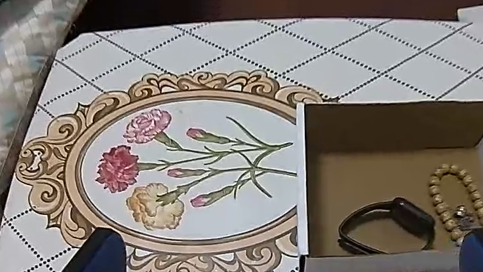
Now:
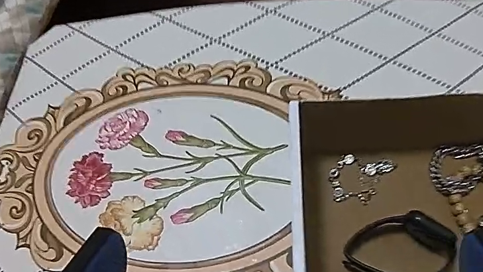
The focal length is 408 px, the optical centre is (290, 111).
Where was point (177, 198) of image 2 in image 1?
[196, 185]
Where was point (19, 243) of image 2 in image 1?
[50, 223]
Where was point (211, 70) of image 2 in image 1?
[226, 78]
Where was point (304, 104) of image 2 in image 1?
[308, 106]
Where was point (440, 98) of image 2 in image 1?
[423, 104]
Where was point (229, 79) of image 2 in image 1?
[242, 86]
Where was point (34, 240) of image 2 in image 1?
[64, 221]
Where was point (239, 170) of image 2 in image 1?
[250, 163]
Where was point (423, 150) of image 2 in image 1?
[408, 150]
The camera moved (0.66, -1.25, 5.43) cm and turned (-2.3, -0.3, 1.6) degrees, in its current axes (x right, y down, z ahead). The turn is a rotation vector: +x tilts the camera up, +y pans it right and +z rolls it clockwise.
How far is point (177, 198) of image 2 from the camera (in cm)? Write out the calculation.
Same point in image 1: (196, 185)
Lens distortion: too large to triangulate
Depth ~ 29.2 cm
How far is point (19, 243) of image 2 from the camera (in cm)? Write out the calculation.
Same point in image 1: (50, 223)
Lens distortion: too large to triangulate
Depth ~ 26.7 cm
